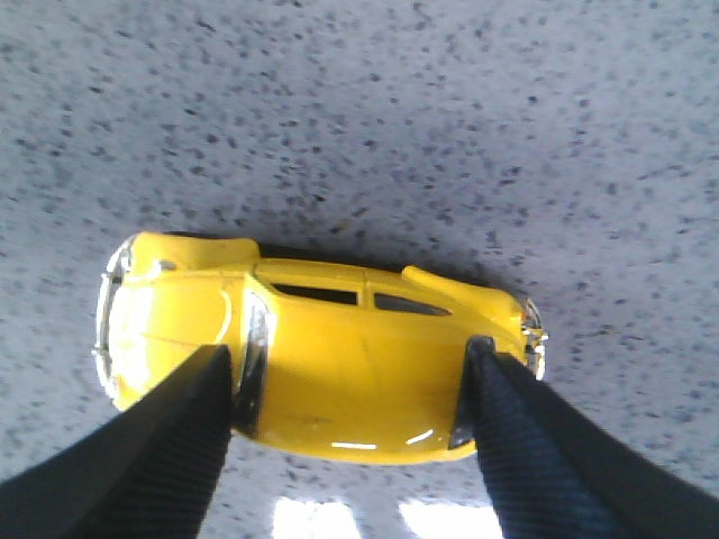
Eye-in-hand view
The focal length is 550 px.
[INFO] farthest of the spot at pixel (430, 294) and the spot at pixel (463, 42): spot at pixel (463, 42)
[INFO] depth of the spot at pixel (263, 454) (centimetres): 15.2
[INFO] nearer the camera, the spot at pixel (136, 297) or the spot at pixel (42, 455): spot at pixel (136, 297)
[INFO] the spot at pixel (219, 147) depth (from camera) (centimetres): 14.5
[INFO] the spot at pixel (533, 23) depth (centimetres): 15.2
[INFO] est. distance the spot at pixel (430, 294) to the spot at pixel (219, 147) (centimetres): 6.8
